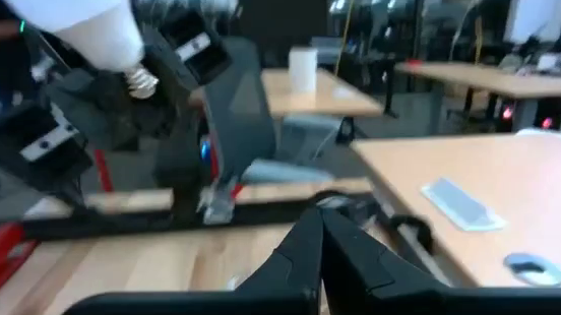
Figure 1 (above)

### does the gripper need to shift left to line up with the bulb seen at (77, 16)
Yes

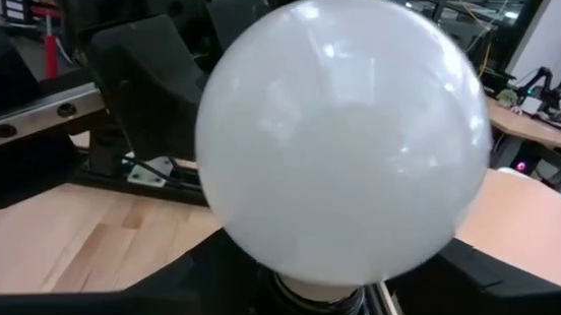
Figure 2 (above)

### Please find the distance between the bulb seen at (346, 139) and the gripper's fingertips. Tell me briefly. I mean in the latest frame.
My estimate: 55 mm.

